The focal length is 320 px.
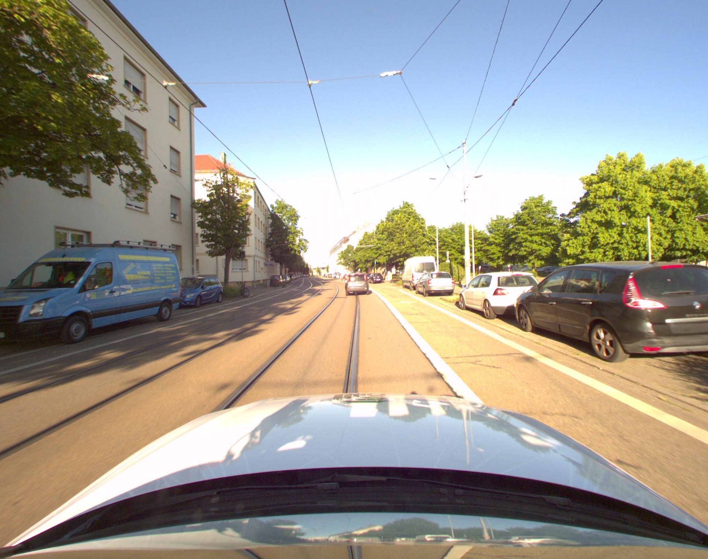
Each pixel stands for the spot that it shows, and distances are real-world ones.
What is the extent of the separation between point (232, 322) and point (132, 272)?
348 centimetres

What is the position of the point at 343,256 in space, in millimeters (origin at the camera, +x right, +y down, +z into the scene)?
(-2484, -5131, 72796)

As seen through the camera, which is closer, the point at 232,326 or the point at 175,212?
the point at 232,326

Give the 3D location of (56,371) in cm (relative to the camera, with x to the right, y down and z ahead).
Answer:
(-511, 155, 559)

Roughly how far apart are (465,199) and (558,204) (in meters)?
31.4

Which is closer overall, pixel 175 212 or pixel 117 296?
pixel 117 296

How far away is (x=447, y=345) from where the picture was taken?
6.56 meters

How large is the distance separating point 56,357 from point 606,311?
10.5 m

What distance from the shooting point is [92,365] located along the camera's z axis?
5919mm

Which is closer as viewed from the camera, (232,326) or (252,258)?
(232,326)

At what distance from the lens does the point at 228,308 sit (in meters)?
16.2

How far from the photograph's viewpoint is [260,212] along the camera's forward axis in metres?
49.5

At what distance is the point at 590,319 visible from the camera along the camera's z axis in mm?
5791

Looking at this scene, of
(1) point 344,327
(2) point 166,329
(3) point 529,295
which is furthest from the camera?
(2) point 166,329

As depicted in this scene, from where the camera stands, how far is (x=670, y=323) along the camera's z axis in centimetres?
475

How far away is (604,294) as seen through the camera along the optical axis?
17.8 ft

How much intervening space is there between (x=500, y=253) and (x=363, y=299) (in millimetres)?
42110

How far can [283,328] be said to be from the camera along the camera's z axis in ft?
29.9

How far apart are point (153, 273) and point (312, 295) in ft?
39.3

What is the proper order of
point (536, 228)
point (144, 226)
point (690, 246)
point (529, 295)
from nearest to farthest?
1. point (529, 295)
2. point (144, 226)
3. point (690, 246)
4. point (536, 228)

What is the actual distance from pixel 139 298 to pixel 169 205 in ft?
41.0

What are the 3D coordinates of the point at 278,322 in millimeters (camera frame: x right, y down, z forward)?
(-2418, 1355, 10270)

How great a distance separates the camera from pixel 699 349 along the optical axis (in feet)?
17.7
